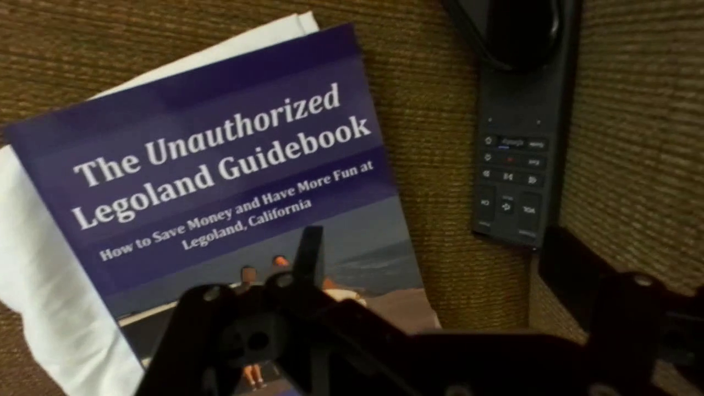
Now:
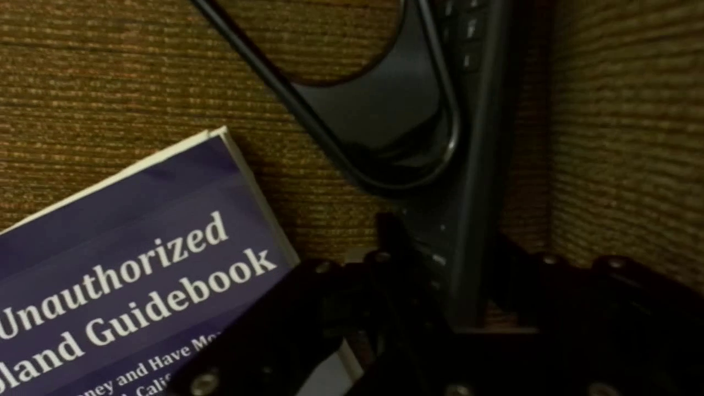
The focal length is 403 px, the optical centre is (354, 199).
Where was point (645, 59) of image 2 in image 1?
out of view
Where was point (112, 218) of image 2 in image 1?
[254, 77]
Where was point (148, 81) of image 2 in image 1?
out of view
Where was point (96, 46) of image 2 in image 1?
out of view
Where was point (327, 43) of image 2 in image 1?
out of view
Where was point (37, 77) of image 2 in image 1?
out of view
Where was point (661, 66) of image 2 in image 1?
out of view
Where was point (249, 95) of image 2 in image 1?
out of view
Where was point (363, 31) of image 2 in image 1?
out of view
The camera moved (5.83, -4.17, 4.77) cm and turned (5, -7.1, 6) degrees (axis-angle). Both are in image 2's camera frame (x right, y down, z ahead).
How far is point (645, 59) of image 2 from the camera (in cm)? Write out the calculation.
In image 1: out of view, so can't triangulate
Depth ≈ 10.5 cm
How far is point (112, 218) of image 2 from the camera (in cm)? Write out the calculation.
In image 1: (254, 77)
Lens distortion: small
With the camera's turn undone = (254, 77) rotated by (-5, 7.1, -6) degrees = (297, 125)
Disparity in x = 297 − 112 = 185 px
Pixels from centre = 297 − 354 = -57 px
Depth = (focal length × move right − pixels from centre × move ahead) / disparity = (403 × 5.83 − (-57) × 4.77) / 185 = (2349.49 − (-271.89)) / 185 = 2621.38 / 185 = 14.2 cm
